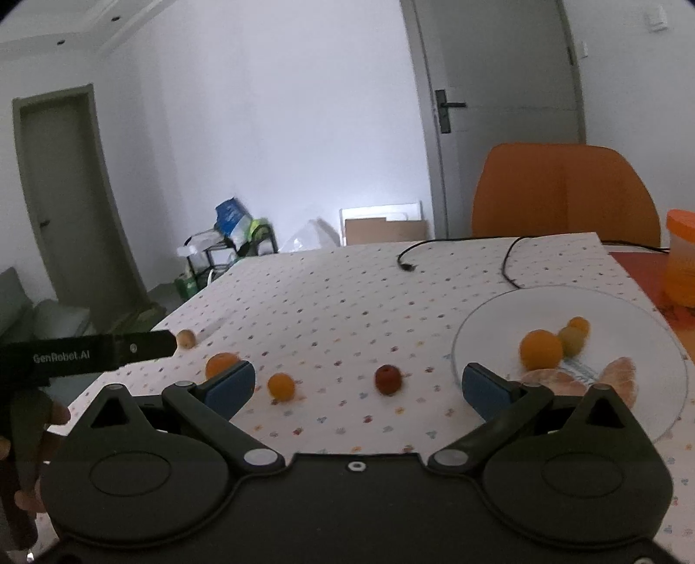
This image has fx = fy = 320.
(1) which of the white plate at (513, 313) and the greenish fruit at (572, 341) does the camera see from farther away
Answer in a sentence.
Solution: When the white plate at (513, 313) and the greenish fruit at (572, 341) are compared by camera distance, the farther is the white plate.
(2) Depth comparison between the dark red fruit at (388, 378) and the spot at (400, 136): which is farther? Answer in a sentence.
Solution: Of the dark red fruit at (388, 378) and the spot at (400, 136), the one farther from the camera is the spot at (400, 136).
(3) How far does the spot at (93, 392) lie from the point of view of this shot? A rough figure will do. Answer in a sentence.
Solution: Looking through the camera, the spot at (93, 392) is about 30 cm away.
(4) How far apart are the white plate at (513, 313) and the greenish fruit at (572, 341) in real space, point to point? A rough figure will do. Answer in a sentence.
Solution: The distance from the white plate at (513, 313) to the greenish fruit at (572, 341) is 7 cm.
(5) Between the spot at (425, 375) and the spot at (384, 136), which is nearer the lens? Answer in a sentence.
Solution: Between the spot at (425, 375) and the spot at (384, 136), the nearer to the camera turns out to be the spot at (425, 375).
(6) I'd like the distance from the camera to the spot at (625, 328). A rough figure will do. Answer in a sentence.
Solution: In camera coordinates, the spot at (625, 328) has a depth of 23 cm.
